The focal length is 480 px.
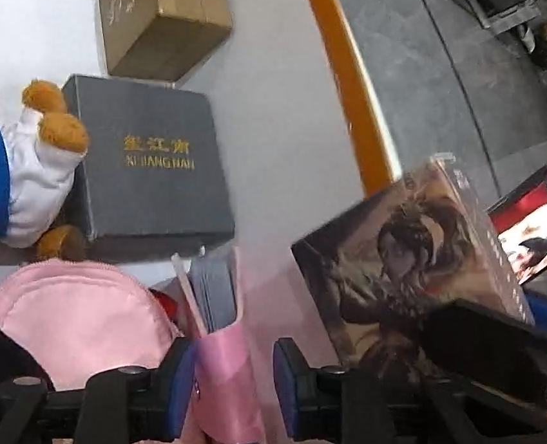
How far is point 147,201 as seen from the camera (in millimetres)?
192

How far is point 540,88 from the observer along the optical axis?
3883mm

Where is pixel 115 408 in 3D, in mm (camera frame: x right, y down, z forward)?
(-29, 35, 81)

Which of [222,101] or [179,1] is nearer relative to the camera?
[179,1]

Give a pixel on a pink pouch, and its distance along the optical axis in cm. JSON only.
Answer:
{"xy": [82, 321], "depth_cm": 15.6}

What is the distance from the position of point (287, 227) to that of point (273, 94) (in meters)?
0.060

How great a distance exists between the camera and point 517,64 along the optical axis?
11.053 feet

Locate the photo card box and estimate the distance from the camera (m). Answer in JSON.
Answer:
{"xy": [404, 269], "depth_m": 0.134}

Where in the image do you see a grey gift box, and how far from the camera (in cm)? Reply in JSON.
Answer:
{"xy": [153, 166], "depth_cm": 19.9}

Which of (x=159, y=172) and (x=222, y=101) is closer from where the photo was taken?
(x=159, y=172)

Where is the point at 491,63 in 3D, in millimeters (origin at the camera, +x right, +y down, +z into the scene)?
(1365, -987, 2662)

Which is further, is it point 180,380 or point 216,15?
point 216,15

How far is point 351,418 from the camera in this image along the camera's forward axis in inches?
3.20

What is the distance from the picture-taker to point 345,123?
184 millimetres

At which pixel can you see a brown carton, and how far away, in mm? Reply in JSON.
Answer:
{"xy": [166, 6], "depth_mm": 198}

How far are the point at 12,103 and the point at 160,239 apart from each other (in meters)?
0.095

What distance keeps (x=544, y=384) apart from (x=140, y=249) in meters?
0.160

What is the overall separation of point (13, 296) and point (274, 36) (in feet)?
0.507

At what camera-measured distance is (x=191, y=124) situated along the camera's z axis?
0.221 meters

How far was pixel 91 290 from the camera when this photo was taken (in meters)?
0.161

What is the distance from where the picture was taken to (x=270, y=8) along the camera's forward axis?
0.680ft
